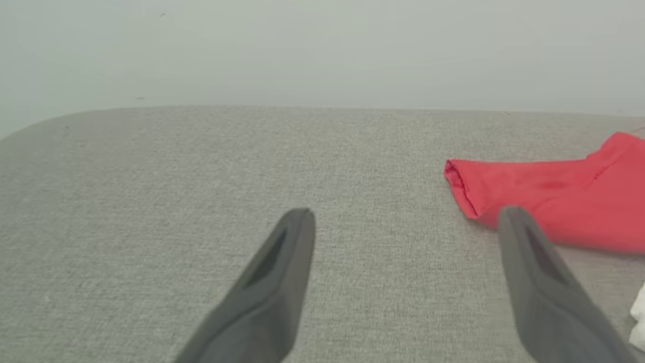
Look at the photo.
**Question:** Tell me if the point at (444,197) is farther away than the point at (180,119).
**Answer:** No.

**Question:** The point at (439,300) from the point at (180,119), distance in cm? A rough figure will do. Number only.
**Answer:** 33

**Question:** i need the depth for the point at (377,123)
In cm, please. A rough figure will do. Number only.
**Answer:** 43

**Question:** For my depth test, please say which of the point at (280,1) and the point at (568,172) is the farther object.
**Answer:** point at (280,1)

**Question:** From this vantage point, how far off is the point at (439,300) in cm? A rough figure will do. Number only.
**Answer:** 23

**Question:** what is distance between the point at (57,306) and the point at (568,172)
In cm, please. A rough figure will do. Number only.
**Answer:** 30

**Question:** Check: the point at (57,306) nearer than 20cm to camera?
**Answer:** No.

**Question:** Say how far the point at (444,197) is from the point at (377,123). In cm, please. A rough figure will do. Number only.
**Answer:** 15

